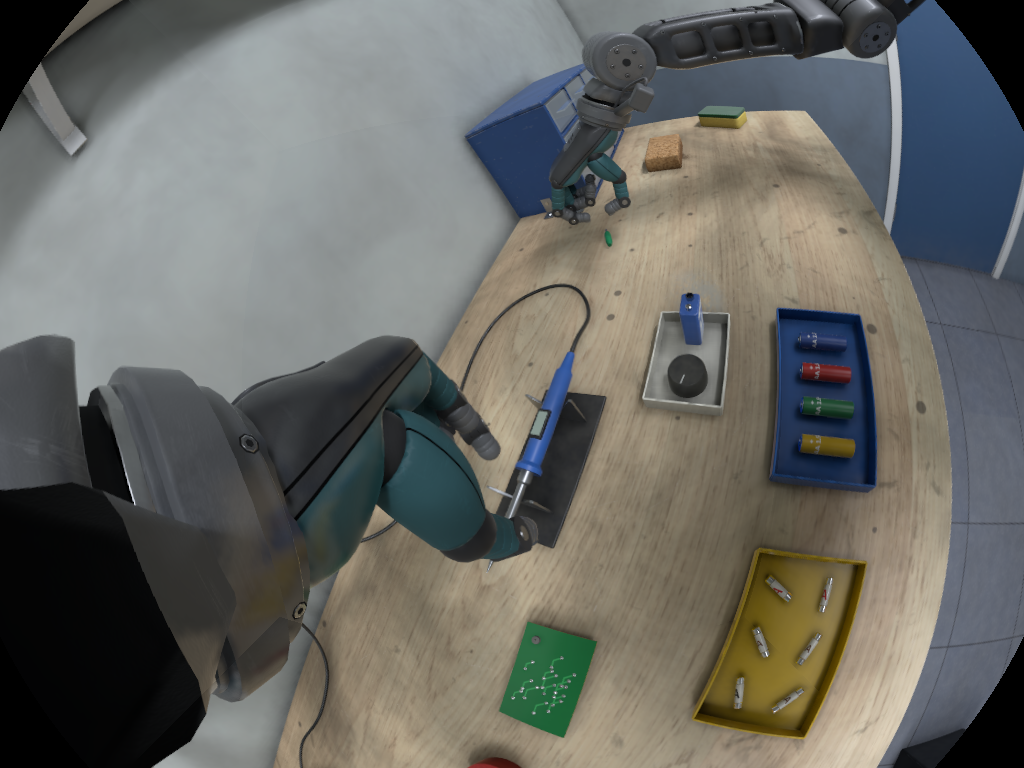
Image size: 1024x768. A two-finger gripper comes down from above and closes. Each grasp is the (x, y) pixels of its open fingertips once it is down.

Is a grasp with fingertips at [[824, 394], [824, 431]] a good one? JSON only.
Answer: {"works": true}

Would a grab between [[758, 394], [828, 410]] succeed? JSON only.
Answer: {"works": false, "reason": "finger_hits_object"}

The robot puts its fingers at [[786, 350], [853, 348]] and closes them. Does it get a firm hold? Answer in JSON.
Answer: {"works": true}

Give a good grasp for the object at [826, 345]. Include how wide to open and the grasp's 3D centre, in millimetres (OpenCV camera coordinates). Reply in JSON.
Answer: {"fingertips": [[784, 344], [854, 349]], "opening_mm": 75, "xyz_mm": [277, -33, 220]}

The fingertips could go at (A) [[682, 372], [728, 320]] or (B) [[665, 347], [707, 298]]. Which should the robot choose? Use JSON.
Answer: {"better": "B", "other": "slips"}

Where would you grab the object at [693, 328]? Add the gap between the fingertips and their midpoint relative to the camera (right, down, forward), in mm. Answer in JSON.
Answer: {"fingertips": [[672, 322], [713, 326]], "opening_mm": 41, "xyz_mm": [170, -56, 289]}

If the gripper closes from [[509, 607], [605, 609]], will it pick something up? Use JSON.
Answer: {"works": false, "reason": "misses"}

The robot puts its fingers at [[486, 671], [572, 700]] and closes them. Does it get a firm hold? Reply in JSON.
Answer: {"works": false, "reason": "finger_hits_object"}

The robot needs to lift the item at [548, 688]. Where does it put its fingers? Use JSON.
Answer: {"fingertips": [[508, 662], [598, 692]]}

